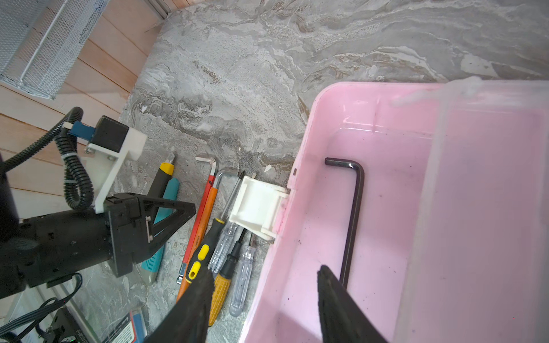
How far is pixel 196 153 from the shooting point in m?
0.350

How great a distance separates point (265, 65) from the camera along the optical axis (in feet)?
1.118

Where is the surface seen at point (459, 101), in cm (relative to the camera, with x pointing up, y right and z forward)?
(4.0, 12.9, 12.4)

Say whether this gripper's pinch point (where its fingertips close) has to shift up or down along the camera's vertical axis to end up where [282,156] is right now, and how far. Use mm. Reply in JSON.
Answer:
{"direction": "up", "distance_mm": 67}

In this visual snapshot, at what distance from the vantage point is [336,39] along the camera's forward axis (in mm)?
292

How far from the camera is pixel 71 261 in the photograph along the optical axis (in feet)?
0.564

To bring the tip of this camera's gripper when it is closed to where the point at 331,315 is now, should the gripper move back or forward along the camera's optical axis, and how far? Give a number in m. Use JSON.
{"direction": "back", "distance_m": 0.018}

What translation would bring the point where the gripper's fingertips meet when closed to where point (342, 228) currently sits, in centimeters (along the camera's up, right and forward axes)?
(-1.2, 9.0, 11.5)

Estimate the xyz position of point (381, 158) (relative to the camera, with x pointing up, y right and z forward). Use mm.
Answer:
(10, 135, 214)

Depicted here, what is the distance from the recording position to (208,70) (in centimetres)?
40.8

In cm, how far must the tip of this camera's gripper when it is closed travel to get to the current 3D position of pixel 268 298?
10.6

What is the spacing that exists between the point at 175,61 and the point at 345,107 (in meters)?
0.449

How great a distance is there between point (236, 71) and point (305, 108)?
0.170 meters

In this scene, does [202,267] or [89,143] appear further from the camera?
[202,267]

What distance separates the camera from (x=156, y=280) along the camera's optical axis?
0.305 m

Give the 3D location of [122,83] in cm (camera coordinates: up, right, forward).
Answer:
(24.1, -41.7, 58.2)

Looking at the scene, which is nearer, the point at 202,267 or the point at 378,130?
the point at 378,130

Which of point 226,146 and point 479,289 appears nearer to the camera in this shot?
point 479,289

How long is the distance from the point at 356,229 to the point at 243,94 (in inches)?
10.48

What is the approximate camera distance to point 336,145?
24.0cm

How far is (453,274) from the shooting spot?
16.5 centimetres

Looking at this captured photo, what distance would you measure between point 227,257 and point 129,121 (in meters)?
0.432

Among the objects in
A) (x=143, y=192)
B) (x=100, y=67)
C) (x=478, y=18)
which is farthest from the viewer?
(x=100, y=67)

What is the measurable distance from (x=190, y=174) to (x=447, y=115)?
330 millimetres

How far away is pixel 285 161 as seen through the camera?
26.8 centimetres

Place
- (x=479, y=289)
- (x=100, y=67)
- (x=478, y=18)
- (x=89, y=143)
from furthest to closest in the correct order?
(x=100, y=67) > (x=478, y=18) > (x=89, y=143) > (x=479, y=289)

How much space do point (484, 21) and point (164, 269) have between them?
51.1 centimetres
